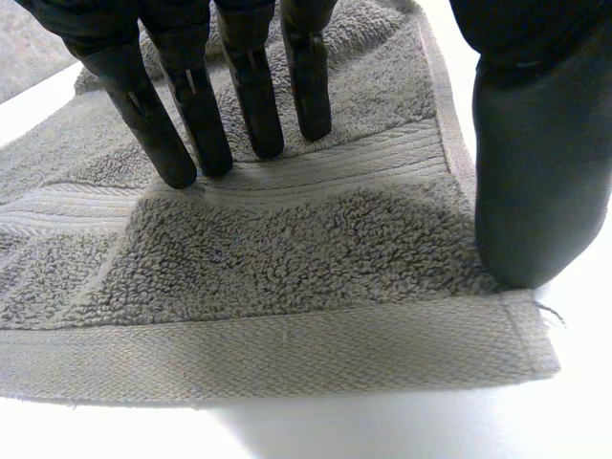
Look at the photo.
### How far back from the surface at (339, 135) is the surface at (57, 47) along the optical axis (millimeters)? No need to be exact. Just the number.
506

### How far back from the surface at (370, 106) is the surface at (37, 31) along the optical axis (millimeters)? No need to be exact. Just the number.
468

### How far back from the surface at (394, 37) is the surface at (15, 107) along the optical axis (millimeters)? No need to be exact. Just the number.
354

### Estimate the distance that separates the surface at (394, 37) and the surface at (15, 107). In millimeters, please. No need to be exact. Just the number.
611

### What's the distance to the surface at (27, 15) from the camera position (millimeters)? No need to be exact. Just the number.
631

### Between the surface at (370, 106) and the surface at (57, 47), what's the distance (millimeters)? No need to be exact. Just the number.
744

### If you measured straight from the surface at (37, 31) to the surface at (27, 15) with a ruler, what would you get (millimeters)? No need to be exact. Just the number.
24

